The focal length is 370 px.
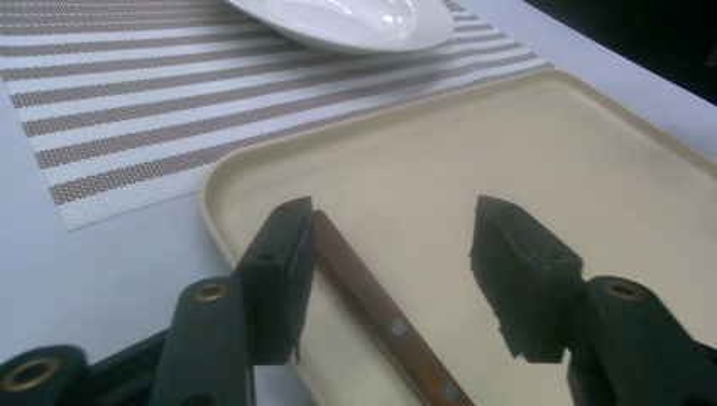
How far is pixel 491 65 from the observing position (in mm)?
360

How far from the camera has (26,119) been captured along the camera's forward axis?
173 millimetres

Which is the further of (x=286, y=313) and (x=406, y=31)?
(x=406, y=31)

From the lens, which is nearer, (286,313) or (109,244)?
(286,313)

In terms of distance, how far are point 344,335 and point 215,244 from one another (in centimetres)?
6.1

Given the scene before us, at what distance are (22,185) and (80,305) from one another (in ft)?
0.212

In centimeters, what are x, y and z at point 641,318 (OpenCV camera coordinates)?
(4.6, 1.9, 5.9)

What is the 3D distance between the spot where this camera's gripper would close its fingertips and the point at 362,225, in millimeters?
67

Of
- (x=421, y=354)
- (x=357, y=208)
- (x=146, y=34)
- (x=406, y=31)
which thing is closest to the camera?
(x=421, y=354)

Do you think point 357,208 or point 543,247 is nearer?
point 543,247

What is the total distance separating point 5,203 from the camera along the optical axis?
5.65 inches

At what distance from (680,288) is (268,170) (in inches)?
9.53

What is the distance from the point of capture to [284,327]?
7.3 cm

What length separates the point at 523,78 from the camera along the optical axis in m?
0.331

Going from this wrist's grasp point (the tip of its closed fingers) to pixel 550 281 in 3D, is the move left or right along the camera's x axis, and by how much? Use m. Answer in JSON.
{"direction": "right", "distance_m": 0.027}

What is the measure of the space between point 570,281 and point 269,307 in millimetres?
58

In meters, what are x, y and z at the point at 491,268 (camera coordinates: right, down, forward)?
(0.032, 0.016, 0.090)

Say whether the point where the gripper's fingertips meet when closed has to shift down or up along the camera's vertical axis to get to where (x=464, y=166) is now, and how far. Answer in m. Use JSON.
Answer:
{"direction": "up", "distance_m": 0.031}

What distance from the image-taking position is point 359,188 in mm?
196

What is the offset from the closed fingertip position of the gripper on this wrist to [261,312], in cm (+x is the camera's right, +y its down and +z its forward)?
(-2.9, 1.4, -4.1)

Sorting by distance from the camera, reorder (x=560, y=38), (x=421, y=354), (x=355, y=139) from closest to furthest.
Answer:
1. (x=421, y=354)
2. (x=355, y=139)
3. (x=560, y=38)

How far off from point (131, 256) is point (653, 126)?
41.2cm

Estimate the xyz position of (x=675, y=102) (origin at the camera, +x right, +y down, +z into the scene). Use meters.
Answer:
(0.373, -0.119, 0.429)

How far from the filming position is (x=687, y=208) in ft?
0.884

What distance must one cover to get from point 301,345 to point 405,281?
5.4cm

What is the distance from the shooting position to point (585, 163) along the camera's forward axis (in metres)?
0.277

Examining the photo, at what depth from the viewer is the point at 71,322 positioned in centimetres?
12.3
